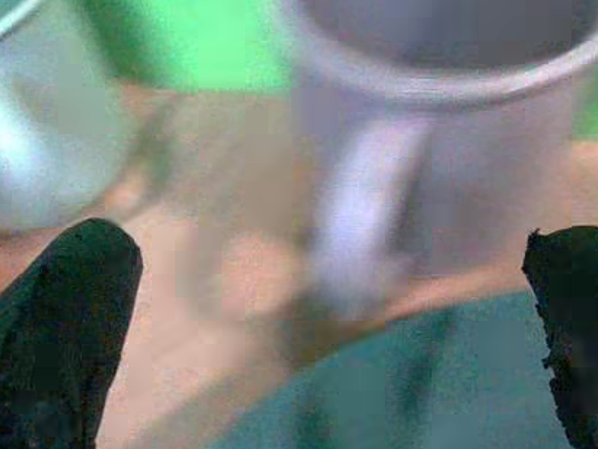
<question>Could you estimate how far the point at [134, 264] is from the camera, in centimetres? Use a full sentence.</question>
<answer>The point at [134, 264] lies at roughly 9.4 centimetres from the camera.</answer>
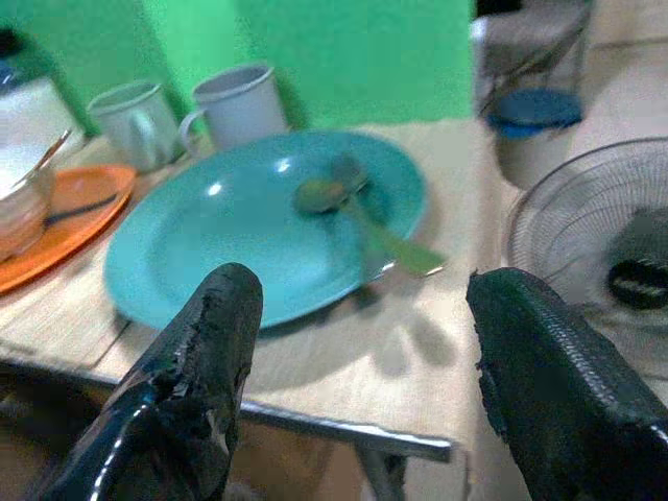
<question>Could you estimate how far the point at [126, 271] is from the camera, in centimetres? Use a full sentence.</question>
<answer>The point at [126, 271] lies at roughly 27.7 centimetres from the camera.</answer>
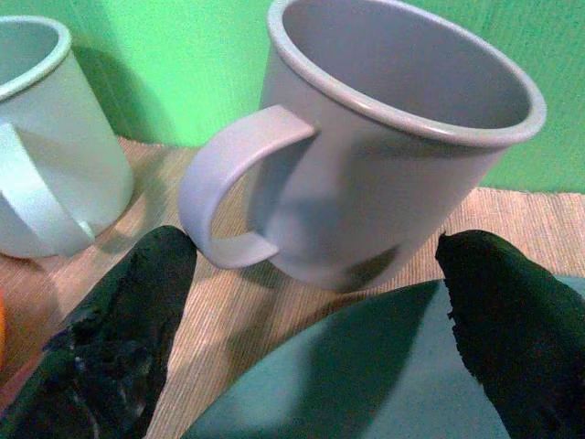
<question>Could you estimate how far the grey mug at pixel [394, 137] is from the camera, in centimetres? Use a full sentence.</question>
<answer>The grey mug at pixel [394, 137] lies at roughly 8.2 centimetres from the camera.</answer>
